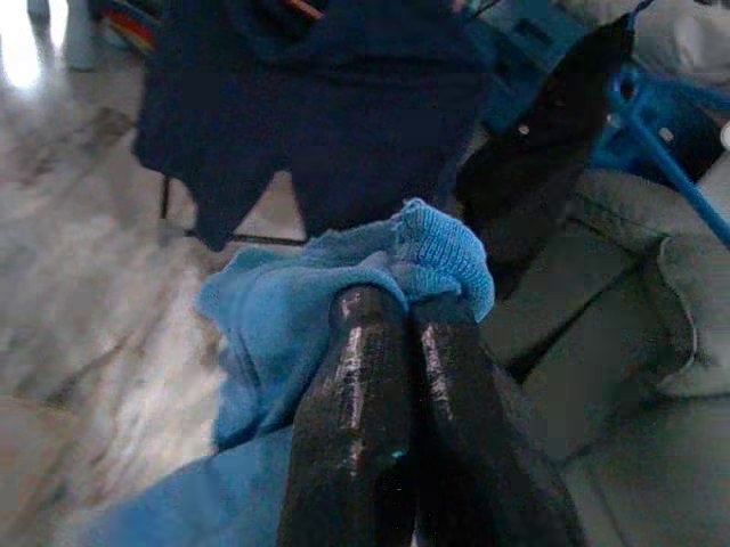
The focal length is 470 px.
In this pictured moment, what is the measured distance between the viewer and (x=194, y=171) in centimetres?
64.8

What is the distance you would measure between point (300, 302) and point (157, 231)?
99.6 centimetres

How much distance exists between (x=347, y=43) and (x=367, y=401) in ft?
1.457

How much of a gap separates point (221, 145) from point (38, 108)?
821mm

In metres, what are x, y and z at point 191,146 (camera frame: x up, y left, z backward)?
(0.174, 0.238, -0.622)

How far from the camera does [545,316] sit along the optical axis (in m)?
0.916

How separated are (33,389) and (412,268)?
850 mm

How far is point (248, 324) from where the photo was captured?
0.121 metres

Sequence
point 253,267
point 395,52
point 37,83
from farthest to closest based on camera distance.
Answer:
point 37,83, point 395,52, point 253,267

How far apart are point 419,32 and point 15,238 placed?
2.797 ft

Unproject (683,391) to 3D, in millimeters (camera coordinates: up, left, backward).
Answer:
(-166, -452, -657)

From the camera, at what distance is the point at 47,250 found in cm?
87.6

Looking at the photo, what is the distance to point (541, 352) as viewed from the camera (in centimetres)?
94.6

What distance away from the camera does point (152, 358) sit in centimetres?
82.0

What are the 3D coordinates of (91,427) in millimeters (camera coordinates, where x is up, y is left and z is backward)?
(-238, 430, -719)

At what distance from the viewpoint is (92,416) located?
0.730 metres

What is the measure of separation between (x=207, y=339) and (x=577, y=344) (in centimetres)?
69.4

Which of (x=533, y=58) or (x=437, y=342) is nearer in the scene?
(x=437, y=342)

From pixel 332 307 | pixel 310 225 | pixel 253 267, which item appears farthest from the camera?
pixel 310 225

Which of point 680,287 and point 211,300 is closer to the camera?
point 211,300

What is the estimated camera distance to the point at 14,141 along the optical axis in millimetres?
1009

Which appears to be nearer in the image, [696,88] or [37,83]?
[696,88]

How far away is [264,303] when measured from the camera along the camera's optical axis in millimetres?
118
